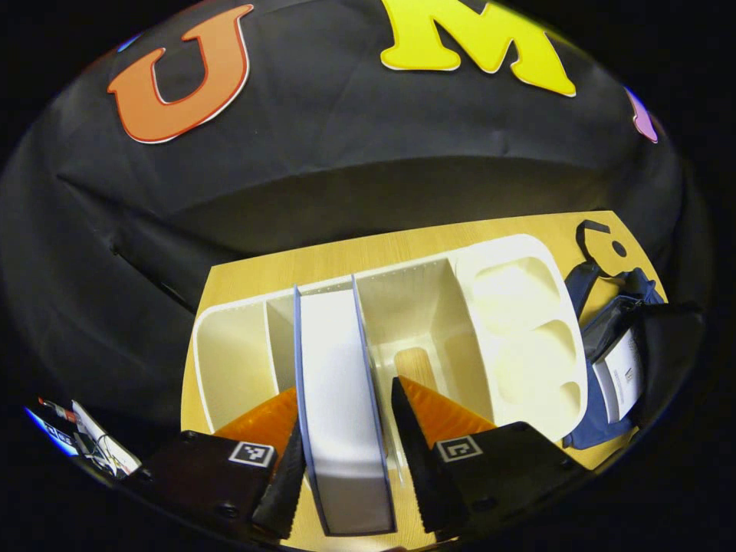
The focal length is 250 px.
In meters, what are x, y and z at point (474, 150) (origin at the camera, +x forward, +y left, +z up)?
(0.302, -0.169, 0.218)

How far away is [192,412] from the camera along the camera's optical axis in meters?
0.285

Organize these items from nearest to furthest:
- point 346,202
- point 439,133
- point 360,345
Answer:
point 360,345 < point 439,133 < point 346,202

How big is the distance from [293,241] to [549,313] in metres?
0.441

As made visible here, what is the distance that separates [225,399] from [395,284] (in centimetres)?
20.4

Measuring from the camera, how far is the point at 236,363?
212 mm

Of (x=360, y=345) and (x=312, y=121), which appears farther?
(x=312, y=121)

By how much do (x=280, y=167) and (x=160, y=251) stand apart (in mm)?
397

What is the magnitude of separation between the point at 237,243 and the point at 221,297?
13.2cm

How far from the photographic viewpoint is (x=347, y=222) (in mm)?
429

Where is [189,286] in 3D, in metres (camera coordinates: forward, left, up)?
(0.553, 0.502, -0.032)

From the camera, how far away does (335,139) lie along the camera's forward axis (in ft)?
0.938

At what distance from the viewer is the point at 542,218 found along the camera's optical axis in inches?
17.24

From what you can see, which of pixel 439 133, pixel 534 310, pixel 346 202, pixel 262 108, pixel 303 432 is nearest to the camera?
pixel 303 432

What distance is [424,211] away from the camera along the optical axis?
419 millimetres

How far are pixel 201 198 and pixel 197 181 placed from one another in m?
0.040

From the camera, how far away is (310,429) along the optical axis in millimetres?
93

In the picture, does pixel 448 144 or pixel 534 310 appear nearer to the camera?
pixel 534 310

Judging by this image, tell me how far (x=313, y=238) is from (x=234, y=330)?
284 millimetres

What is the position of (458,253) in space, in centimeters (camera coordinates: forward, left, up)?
(19.0, -7.5, 2.1)

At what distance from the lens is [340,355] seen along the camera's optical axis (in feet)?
0.404

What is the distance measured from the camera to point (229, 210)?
1.201 ft

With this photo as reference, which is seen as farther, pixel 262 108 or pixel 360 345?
pixel 262 108
